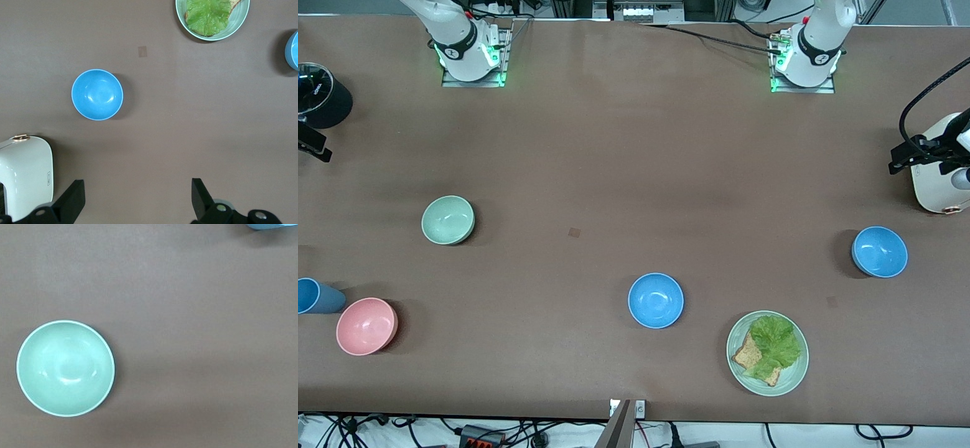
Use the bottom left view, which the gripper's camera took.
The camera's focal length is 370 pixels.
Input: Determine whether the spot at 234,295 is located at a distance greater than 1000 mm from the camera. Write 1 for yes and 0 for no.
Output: 0
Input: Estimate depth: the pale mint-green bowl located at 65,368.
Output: The distance from the camera to the pale mint-green bowl located at 65,368 comes out to 545 mm.
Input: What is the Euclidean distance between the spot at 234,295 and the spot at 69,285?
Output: The 3D distance between the spot at 234,295 and the spot at 69,285 comes to 241 mm.
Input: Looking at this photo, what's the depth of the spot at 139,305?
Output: The depth of the spot at 139,305 is 552 mm.
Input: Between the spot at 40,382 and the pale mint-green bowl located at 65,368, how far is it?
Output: Measured point to point, the pale mint-green bowl located at 65,368 and the spot at 40,382 are 42 mm apart.
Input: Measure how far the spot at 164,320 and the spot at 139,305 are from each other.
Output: The Euclidean distance from the spot at 164,320 to the spot at 139,305 measures 43 mm.
